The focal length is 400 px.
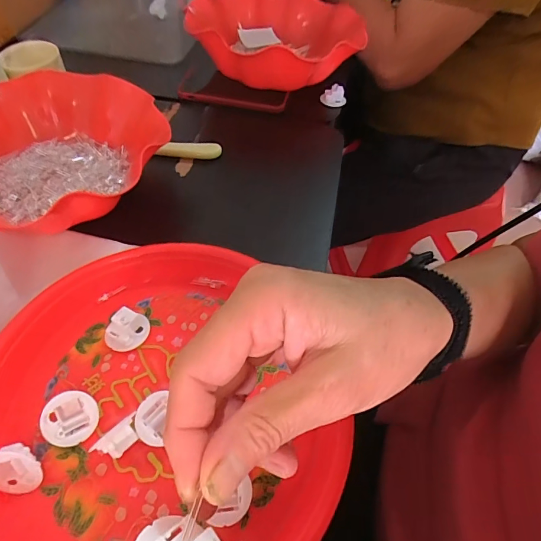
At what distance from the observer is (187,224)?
1.546ft

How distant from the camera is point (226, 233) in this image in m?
0.489

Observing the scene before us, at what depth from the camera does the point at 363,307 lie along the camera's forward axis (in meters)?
0.157

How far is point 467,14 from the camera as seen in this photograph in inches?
20.64

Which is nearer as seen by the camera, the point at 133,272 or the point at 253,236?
the point at 133,272

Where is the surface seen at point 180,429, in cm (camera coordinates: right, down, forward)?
(-3.2, 5.6, 14.2)

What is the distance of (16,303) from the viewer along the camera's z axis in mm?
299

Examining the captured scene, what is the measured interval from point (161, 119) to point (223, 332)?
29.5 cm

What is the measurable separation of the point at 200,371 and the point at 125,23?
642mm

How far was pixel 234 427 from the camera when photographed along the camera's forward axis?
0.472 feet

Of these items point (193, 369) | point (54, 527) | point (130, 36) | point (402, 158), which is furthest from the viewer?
point (402, 158)

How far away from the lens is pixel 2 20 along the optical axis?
59.1 centimetres

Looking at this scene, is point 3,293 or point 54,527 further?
point 3,293

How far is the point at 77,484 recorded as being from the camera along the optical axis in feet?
0.808

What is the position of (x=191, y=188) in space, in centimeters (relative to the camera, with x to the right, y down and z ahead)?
(-8.9, -9.3, 44.6)

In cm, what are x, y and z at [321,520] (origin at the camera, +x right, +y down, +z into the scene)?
(2.8, 13.7, 22.3)

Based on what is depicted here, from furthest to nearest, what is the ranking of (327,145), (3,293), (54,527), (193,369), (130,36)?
(130,36) > (327,145) > (3,293) > (54,527) > (193,369)

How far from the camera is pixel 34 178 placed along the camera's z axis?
402 millimetres

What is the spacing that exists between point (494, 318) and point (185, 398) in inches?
8.60

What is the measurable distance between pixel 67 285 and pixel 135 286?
51mm

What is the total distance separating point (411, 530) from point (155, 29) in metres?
0.708

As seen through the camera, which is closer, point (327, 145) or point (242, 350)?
point (242, 350)

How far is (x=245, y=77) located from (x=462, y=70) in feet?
1.152
